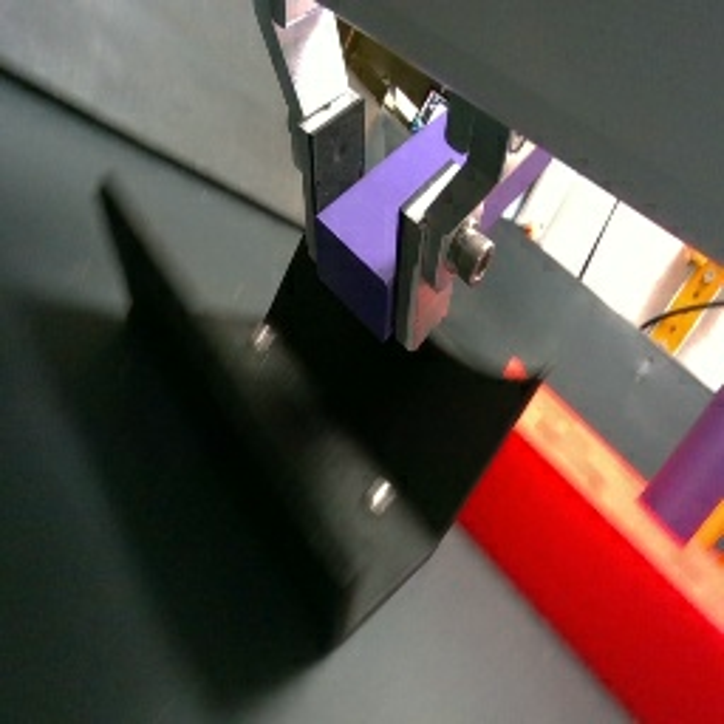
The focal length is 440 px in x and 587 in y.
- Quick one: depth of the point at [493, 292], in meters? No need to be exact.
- 0.60 meters
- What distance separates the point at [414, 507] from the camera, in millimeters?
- 185 millimeters
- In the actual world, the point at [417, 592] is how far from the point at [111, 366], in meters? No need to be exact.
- 0.12 meters
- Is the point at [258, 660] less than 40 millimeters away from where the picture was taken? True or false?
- false
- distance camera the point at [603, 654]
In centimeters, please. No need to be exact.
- 20 centimeters
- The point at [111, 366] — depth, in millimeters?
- 143 millimeters
